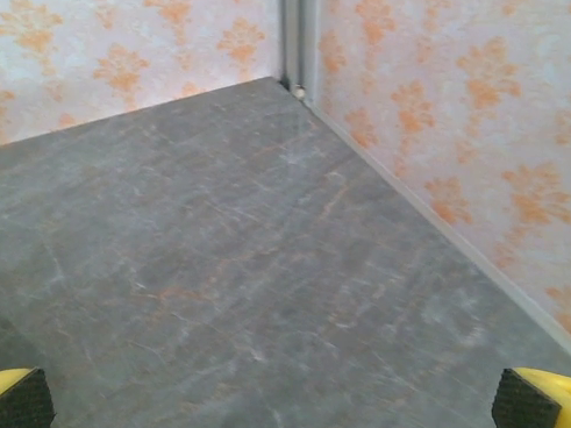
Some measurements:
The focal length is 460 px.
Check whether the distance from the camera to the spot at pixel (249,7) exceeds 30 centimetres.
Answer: Yes
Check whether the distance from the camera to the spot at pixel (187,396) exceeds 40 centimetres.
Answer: No
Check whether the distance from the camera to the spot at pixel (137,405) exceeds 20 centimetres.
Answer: Yes
